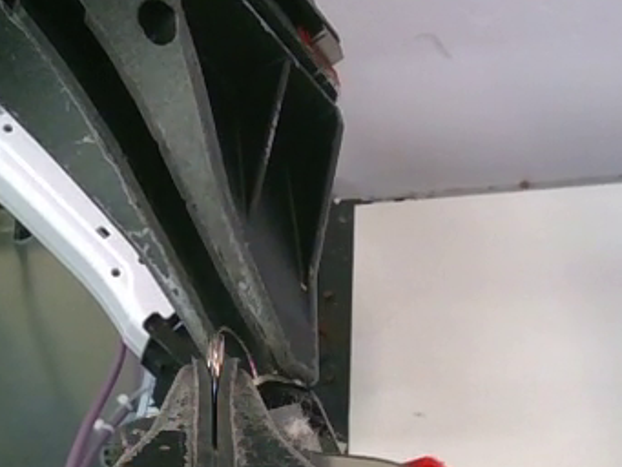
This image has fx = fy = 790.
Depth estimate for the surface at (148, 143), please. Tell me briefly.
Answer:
The surface at (148, 143) is at a depth of 17.0cm.
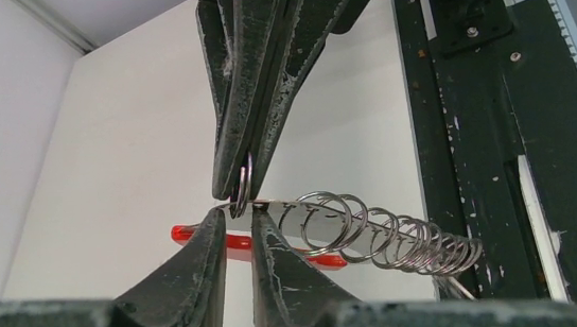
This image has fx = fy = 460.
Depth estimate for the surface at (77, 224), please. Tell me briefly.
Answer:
The surface at (77, 224) is at a depth of 71.1cm.
